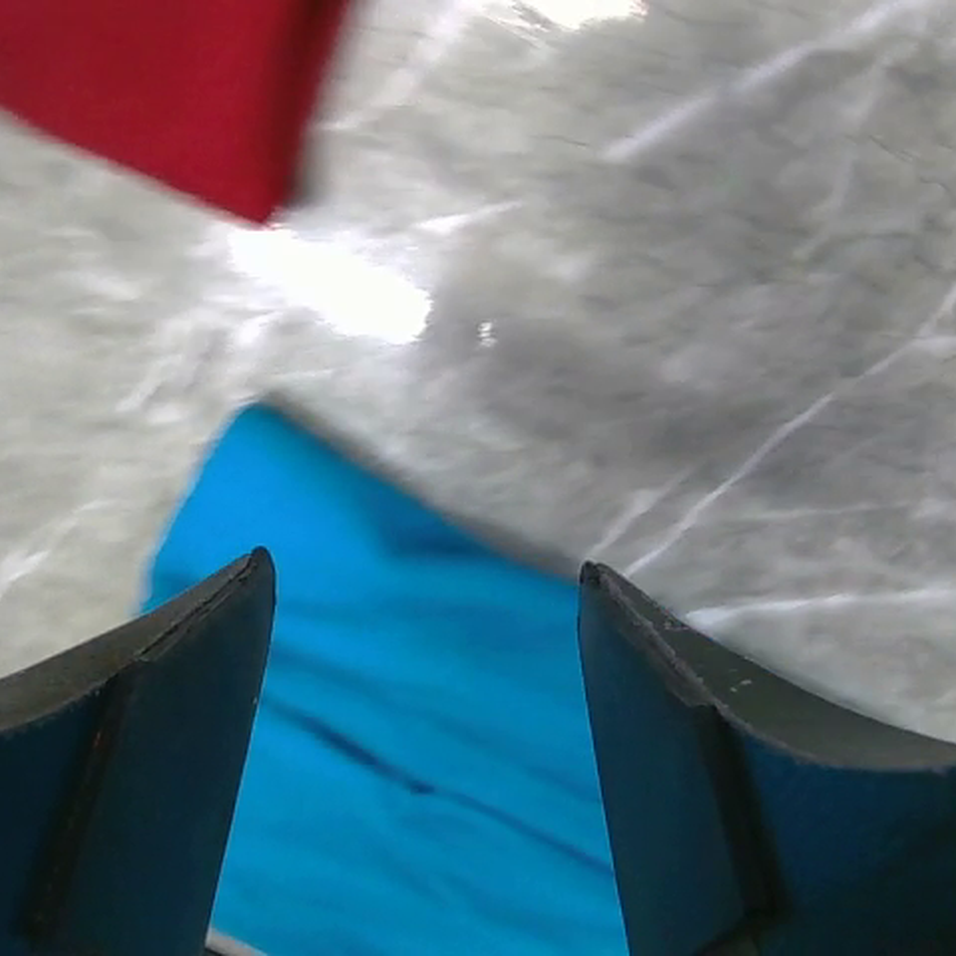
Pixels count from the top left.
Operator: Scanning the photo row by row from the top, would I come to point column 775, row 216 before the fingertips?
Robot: yes
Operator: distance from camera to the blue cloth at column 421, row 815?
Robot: roughly 0.274 metres
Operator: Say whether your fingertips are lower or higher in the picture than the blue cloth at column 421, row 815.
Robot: higher
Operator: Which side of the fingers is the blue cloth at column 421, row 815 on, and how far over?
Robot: 0.006 metres to the left
